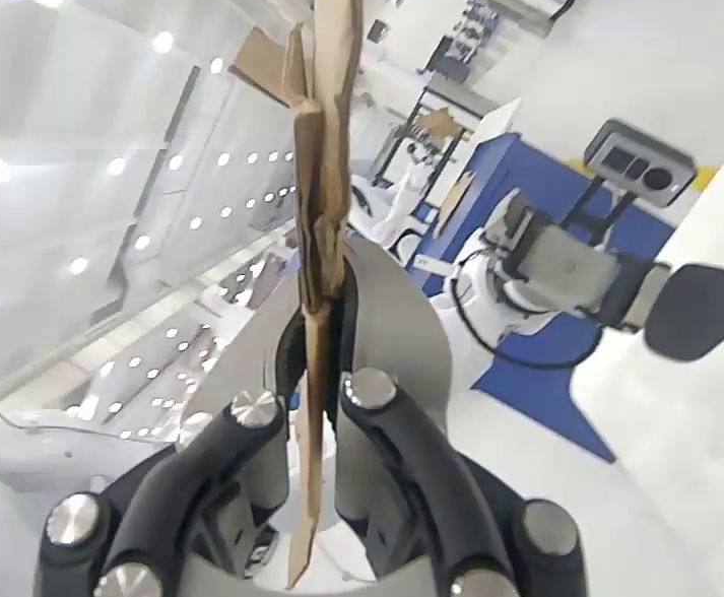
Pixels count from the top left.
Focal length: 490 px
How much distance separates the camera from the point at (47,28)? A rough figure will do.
About 339 centimetres.

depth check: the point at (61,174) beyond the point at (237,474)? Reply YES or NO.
YES.

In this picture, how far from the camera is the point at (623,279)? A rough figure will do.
About 33 centimetres.

